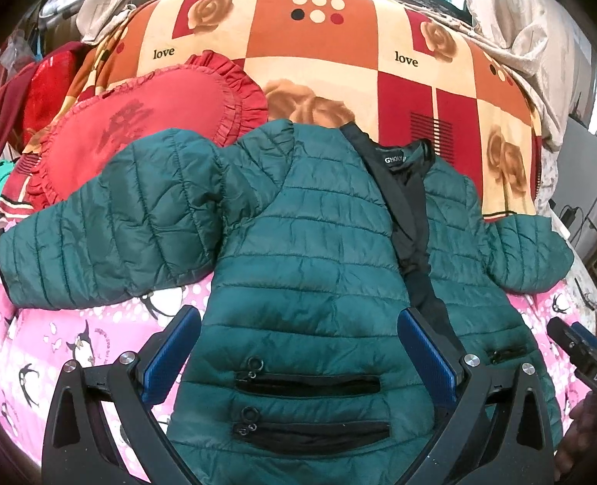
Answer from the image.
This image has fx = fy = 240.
(1) Which is closer to where the photo was taken from, the spot at column 345, row 350 or the spot at column 468, row 308?
Solution: spot at column 345, row 350
(2) I'm wondering how far the spot at column 345, row 350 is from the spot at column 125, row 221. Report lengths in cm. Number only.
Solution: 23.5
(3) How much farther from the viewer is the spot at column 253, row 62 than the spot at column 213, row 303? Report lengths in cm. Number only.
Solution: 15.7
(4) So how far away from us is the spot at column 244, row 233 in this picture? Report lengths in cm. Number only.
Solution: 26.2
(5) What is the Euclidean distance between the spot at column 253, row 62 and the spot at column 213, row 303? Report lengths in cm. Number only.
Solution: 43.1
